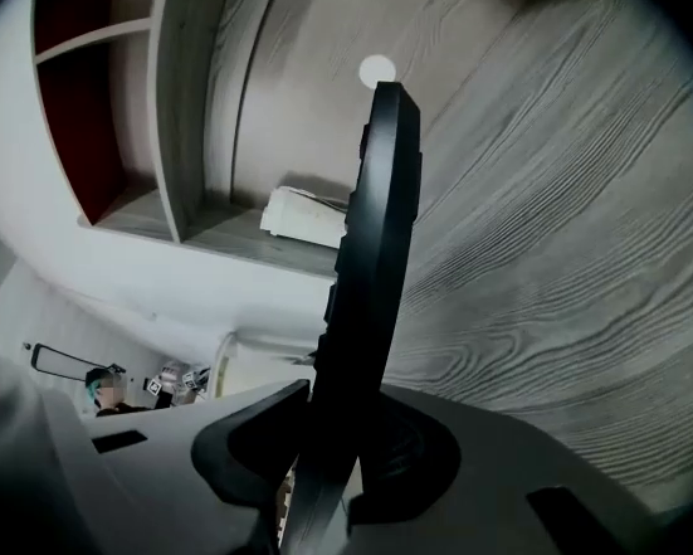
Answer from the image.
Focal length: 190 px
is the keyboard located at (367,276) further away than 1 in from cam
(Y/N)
Y.
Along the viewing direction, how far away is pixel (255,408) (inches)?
2.4
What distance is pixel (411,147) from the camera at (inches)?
3.0
